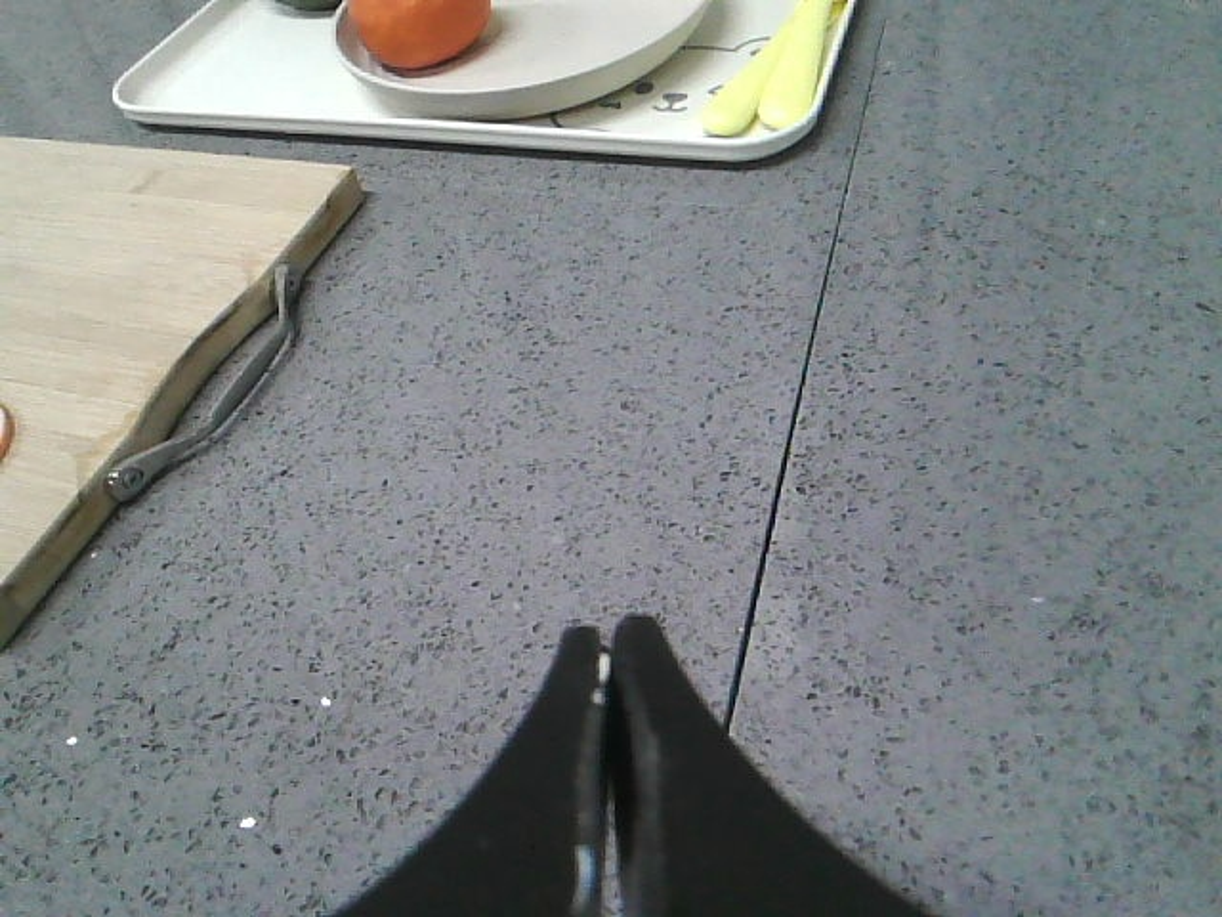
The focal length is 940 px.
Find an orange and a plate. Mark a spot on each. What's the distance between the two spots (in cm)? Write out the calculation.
Orange: at (405, 33), depth: about 46.3 cm
Plate: at (548, 56), depth: about 49.1 cm
Offset across the image: about 6.8 cm
Depth offset = 49.1 - 46.3 = 2.8 cm
Straight-line distance = sqrt(offset across the image^2 + depth offset^2) = sqrt(6.8^2 + 2.8^2) = 7.4 cm
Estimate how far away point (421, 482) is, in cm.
31.4
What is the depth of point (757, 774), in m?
0.079
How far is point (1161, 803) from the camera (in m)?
0.219
